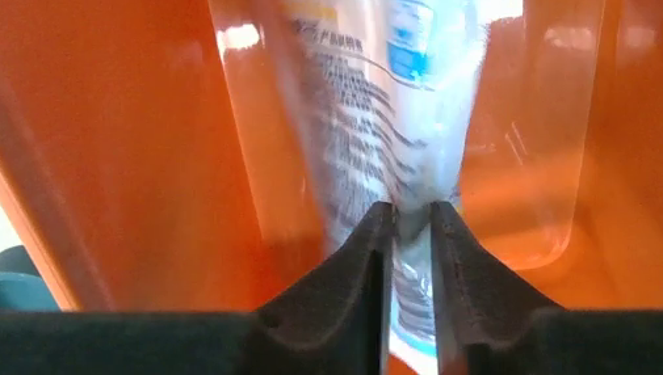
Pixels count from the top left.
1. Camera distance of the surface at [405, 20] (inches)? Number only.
5.0
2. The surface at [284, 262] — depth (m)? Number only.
0.267
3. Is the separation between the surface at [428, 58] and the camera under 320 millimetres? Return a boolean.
True
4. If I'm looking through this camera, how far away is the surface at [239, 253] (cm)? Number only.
21.9
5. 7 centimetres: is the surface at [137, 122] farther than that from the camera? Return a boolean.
True
